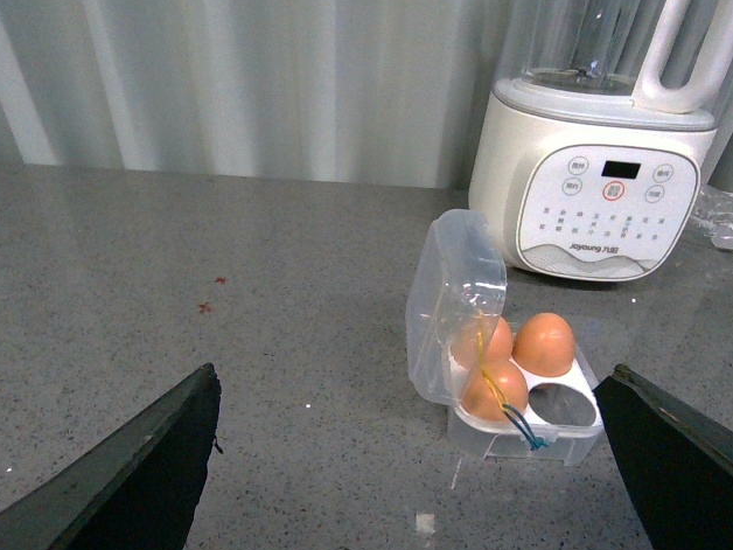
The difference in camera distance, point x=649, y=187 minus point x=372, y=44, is -0.208 m.
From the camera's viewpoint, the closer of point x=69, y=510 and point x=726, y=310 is point x=69, y=510.
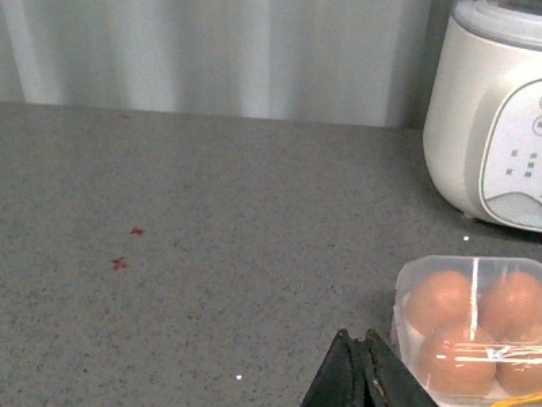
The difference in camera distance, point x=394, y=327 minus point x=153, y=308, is -0.061 m.
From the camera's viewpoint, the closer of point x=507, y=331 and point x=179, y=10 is point x=507, y=331.
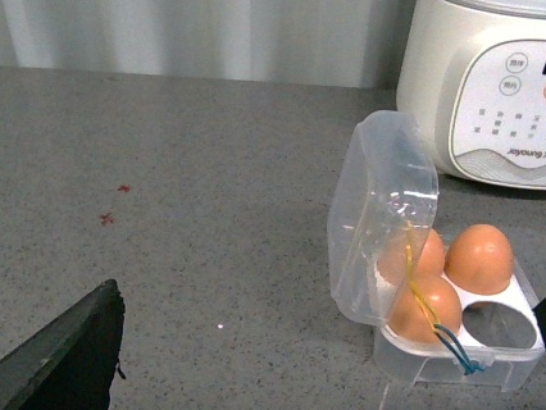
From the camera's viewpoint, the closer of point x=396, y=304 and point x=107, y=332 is point x=107, y=332.
